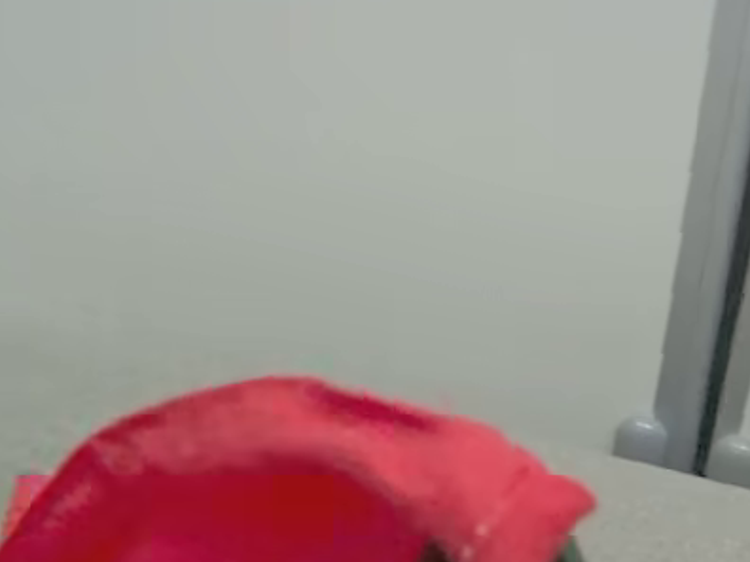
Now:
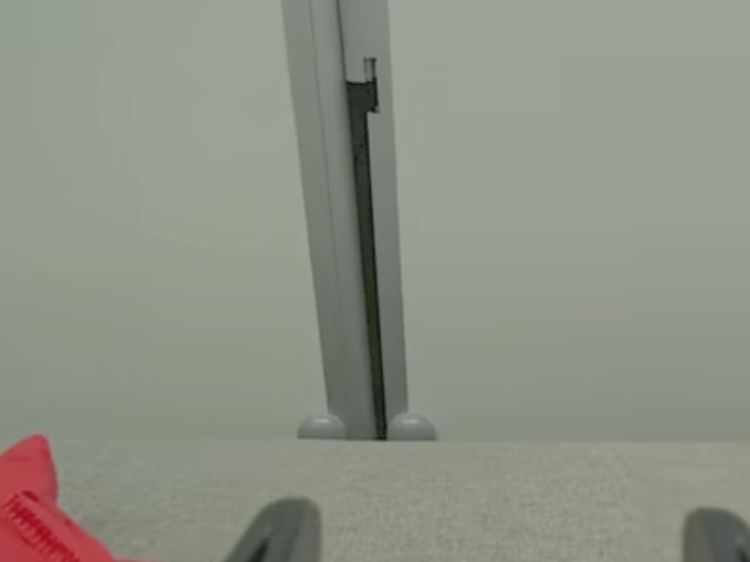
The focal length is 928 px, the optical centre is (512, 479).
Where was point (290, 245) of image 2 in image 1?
[660, 235]
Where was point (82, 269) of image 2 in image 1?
[442, 224]
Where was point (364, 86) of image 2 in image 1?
out of view
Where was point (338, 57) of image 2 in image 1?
out of view
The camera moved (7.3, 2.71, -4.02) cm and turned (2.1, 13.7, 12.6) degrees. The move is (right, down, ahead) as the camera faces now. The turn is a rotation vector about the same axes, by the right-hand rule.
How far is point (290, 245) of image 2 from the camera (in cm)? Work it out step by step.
Match in image 1: (660, 235)
Lens distortion: small
Corrected for the turn = (660, 235) rotated by (-2.1, -13.7, -12.6) degrees = (386, 270)
Disparity in x = 386 - 290 = 96 px
Pixels from centre = 386 - 512 = -126 px
Depth = (focal length * move right - pixels from centre * move ahead) / disparity = (928 * 7.3 - (-126) * (-4.02)) / 96 = (6774.4 - 506.52) / 96 = 6267.88 / 96 = 65.3 cm
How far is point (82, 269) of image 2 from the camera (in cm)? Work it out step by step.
Match in image 1: (442, 224)
Lens distortion: small
Corrected for the turn = (442, 224) rotated by (-2.1, -13.7, -12.6) degrees = (160, 295)
Disparity in x = 160 - 82 = 78 px
Pixels from centre = 160 - 512 = -352 px
Depth = (focal length * move right - pixels from centre * move ahead) / disparity = (928 * 7.3 - (-352) * (-4.02)) / 78 = (6774.4 - 1415.04) / 78 = 5359.36 / 78 = 68.7 cm
